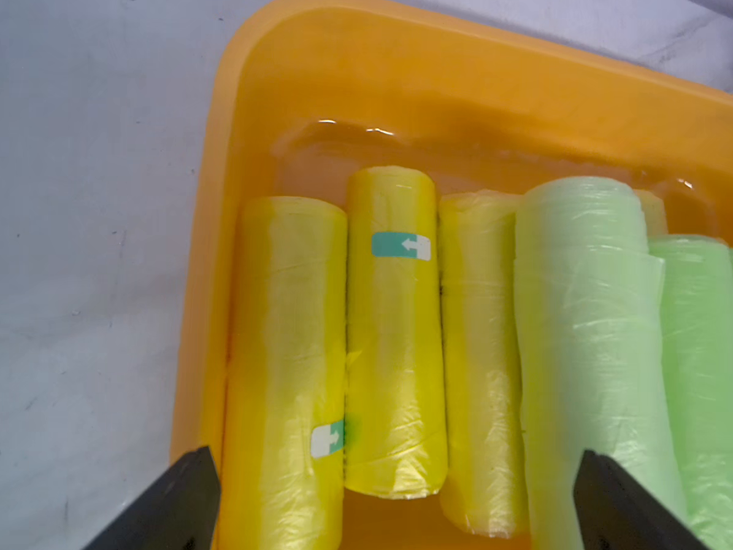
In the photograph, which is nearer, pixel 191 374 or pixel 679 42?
pixel 191 374

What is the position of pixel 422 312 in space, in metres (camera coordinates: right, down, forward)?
(0.024, 0.014, 0.174)

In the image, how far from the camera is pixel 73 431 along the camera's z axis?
7.36 inches

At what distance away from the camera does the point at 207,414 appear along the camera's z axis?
0.453ft

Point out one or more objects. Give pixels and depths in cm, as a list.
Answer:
- storage box (470, 86): 20.2 cm
- big green roll (584, 340): 13.7 cm

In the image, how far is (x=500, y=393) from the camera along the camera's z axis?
0.168 m

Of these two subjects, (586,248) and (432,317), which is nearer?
(586,248)

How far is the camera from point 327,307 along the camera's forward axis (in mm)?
165

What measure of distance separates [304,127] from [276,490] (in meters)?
0.157

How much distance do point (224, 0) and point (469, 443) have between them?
0.246 m

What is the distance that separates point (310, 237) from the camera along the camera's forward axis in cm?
16.5

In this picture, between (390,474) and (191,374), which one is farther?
(390,474)

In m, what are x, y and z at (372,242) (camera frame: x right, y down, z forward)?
(0.004, -0.014, 0.177)

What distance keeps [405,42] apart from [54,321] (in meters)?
0.187

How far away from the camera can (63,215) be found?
198mm

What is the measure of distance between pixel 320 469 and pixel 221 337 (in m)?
0.057

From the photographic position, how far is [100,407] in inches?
7.47

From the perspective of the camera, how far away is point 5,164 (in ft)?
0.644
